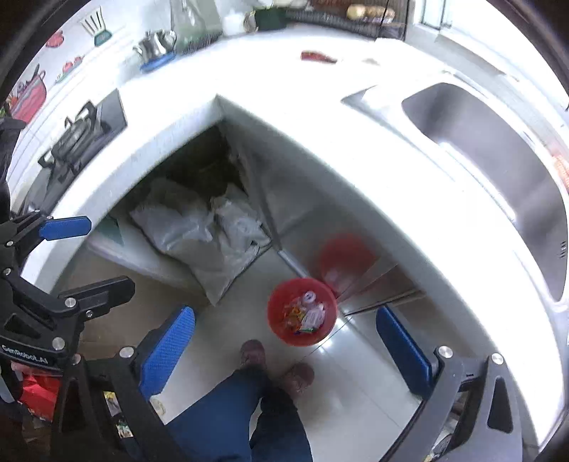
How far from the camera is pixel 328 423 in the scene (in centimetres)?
64.0

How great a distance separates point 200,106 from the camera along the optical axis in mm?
234

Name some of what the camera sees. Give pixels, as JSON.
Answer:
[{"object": "hob", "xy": [76, 139]}]

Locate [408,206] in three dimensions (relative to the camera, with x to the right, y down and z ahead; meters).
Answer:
(0.095, -0.028, 0.148)

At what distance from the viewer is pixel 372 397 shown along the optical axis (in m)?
0.665

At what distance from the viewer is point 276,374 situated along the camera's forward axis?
746 mm

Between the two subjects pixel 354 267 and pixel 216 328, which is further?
pixel 216 328

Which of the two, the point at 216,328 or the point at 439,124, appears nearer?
the point at 439,124

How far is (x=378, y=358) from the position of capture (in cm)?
72.5

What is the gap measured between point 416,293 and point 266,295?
70.5 cm

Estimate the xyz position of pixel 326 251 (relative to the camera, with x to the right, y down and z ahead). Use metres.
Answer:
(0.077, 0.017, 0.414)

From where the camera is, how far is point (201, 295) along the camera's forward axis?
2.491 ft

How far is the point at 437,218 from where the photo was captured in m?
0.141

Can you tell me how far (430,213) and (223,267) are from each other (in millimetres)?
729

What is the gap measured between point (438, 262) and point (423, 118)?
0.346 meters

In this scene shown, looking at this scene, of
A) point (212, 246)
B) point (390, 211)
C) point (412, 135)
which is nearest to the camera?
point (390, 211)

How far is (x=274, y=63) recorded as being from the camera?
26.1cm

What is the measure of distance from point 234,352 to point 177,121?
32.89 inches
